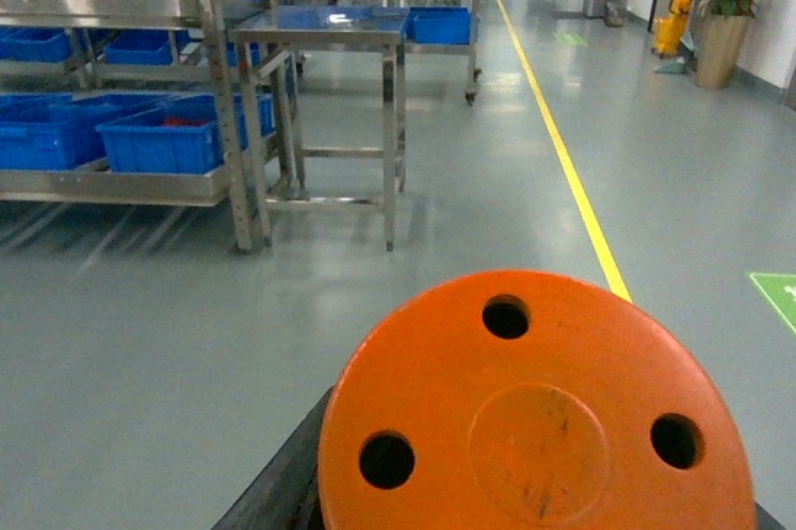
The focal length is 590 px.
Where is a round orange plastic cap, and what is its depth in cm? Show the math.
Position in the image: (528, 449)
Endpoints: (321, 438), (738, 438)
Size in the image = 738 - 321 = 417 px
Real size ~ 4.7 cm
Depth = focal length * real size / size in the image = 590 * 4.7 / 417 = 6.6 cm
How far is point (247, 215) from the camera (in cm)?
212.3
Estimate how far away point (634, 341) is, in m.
0.07
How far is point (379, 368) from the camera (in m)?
0.07
